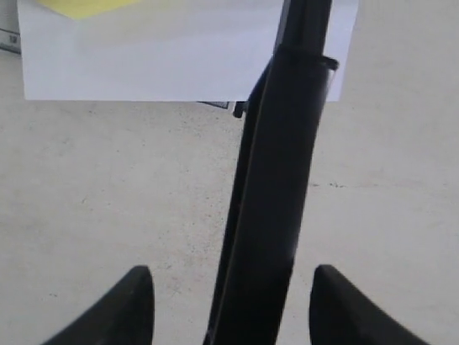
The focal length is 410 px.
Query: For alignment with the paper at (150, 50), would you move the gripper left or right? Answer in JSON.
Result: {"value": "left"}
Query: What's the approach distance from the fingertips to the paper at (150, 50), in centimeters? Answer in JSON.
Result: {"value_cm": 14.2}
